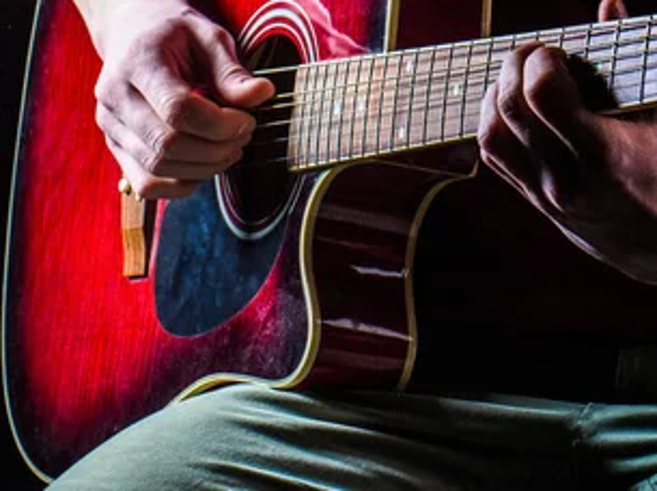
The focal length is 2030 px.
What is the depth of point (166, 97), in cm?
126.3
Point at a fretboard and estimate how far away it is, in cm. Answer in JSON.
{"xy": [462, 80], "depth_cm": 113.7}
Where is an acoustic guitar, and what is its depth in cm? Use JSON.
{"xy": [373, 123], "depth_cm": 118.7}
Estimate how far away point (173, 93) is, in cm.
126.2
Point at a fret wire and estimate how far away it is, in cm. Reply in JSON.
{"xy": [319, 113], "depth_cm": 122.4}
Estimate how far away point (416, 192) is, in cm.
123.7
